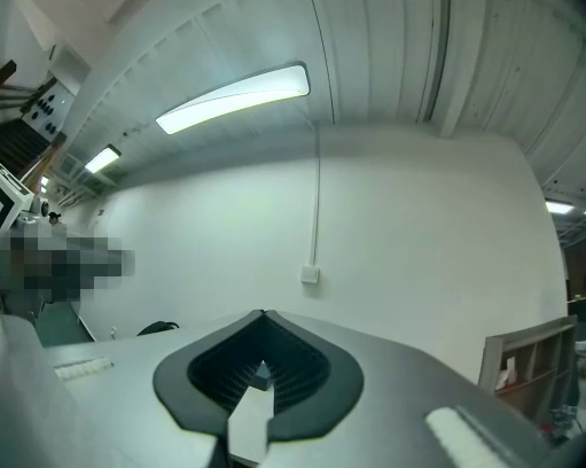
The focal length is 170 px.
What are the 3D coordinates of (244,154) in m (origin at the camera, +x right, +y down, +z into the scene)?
(-0.417, -0.713, 1.413)

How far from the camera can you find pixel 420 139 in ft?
3.546

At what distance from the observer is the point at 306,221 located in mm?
1040

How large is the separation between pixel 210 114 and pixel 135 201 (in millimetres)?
1677

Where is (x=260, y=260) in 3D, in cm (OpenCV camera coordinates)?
(-18.9, 16.2, 101.1)

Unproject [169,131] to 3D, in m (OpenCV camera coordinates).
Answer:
(-0.960, -0.821, 1.033)

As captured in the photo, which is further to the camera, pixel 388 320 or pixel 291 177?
pixel 291 177

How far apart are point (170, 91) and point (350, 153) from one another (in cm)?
157.2

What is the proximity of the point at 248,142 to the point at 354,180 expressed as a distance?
3.413ft

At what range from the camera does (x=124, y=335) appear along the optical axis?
996 millimetres

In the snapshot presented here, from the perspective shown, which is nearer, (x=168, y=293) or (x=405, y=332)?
(x=405, y=332)

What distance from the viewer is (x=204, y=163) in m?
1.521

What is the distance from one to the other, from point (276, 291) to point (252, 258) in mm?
252

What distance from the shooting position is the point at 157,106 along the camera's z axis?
1.084m

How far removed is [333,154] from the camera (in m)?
1.191

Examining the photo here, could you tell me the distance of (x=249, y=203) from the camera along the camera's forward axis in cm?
119.2

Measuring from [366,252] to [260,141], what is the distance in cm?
126.7

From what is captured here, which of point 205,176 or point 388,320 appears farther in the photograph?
point 205,176

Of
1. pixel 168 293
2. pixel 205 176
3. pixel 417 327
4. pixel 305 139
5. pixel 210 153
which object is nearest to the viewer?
pixel 417 327

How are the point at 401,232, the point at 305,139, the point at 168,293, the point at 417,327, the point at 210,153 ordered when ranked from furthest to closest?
the point at 210,153 > the point at 305,139 > the point at 168,293 > the point at 401,232 > the point at 417,327

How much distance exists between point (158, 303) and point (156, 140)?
5.919 feet

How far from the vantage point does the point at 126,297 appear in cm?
113.8

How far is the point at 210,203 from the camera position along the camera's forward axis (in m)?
1.283
